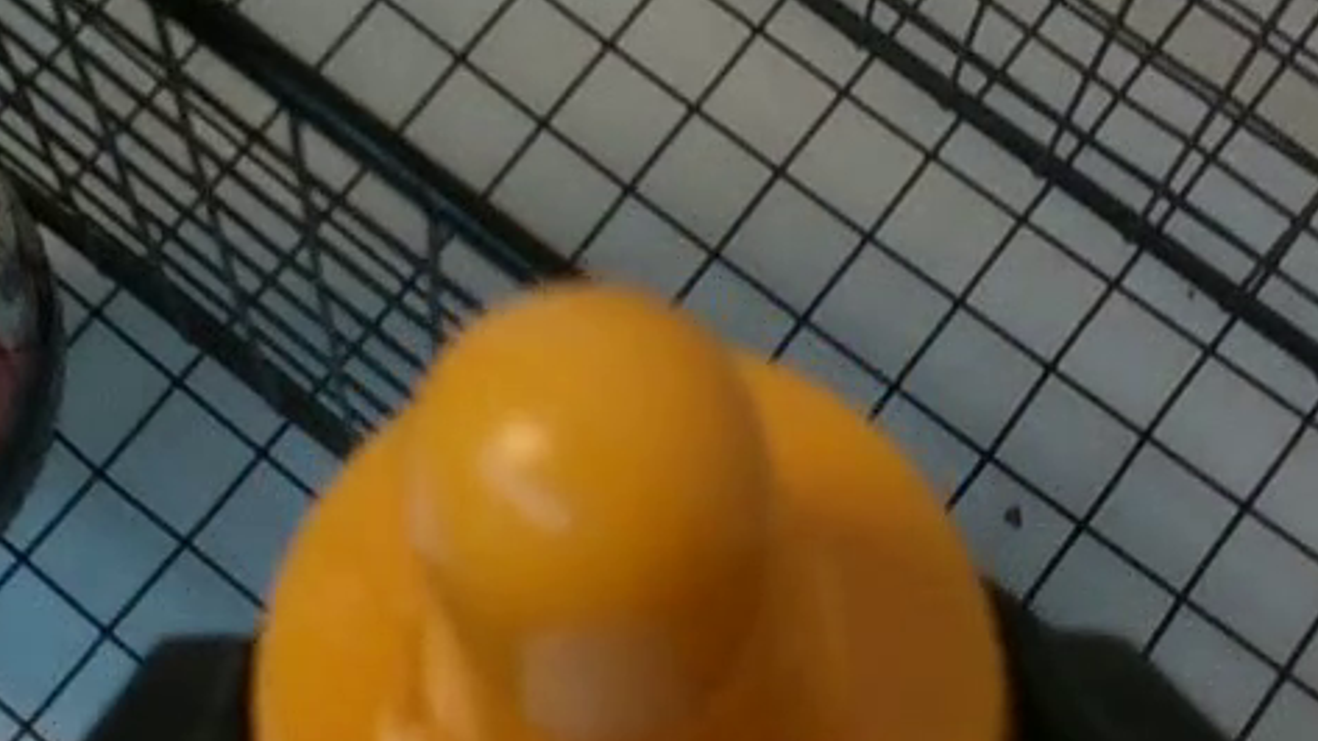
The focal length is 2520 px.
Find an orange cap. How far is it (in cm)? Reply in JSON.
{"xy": [628, 681], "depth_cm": 8.5}
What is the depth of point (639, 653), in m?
0.085
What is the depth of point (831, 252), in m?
0.348
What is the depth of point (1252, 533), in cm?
33.1
